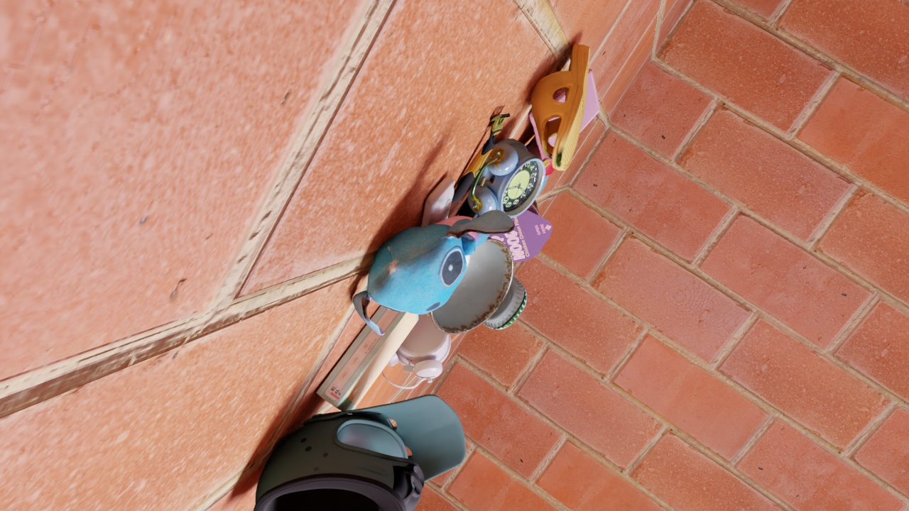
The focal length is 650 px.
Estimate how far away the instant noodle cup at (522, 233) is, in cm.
130.0
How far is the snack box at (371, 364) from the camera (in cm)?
99.1
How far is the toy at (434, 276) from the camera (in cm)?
78.4
